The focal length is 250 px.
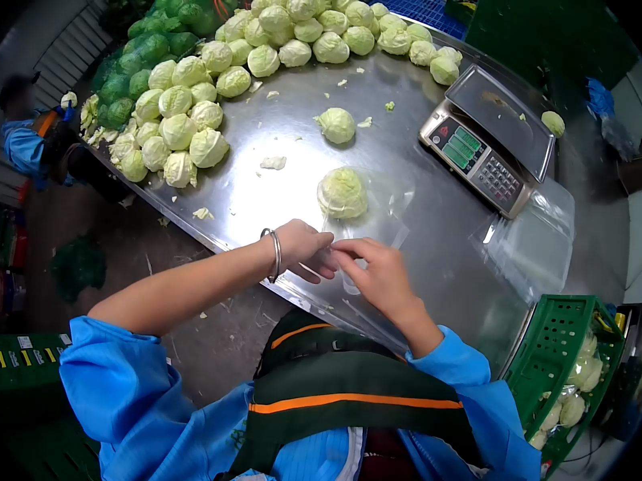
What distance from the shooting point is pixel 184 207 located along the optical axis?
0.61 metres

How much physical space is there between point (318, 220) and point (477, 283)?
0.43 meters

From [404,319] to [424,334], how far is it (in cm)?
3.8

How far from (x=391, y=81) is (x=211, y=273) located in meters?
0.75

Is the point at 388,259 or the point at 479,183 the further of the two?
the point at 479,183

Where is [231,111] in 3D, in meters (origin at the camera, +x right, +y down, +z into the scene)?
(-0.276, -0.402, 0.657)

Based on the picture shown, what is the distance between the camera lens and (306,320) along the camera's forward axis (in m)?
0.55

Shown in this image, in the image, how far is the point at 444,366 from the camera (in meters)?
0.27

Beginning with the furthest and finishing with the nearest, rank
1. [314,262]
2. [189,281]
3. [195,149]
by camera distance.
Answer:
[195,149] → [314,262] → [189,281]

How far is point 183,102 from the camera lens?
0.52m

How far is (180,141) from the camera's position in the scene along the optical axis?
1.707 feet

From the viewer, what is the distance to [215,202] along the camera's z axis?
606 mm

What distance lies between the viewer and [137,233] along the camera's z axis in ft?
4.99

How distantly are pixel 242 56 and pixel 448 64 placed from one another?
0.65 m

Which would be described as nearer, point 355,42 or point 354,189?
point 354,189

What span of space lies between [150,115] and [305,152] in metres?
0.52

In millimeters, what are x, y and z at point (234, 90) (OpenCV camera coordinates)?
(-260, -451, 611)

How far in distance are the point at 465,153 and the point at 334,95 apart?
40.1 centimetres

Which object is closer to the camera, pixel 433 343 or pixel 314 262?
pixel 433 343

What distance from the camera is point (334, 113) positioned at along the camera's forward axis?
0.53m

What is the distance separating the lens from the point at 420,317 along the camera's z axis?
0.27m

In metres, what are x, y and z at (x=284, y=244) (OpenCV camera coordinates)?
(-0.040, 0.004, 0.269)

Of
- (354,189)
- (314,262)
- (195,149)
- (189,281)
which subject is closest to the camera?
(189,281)
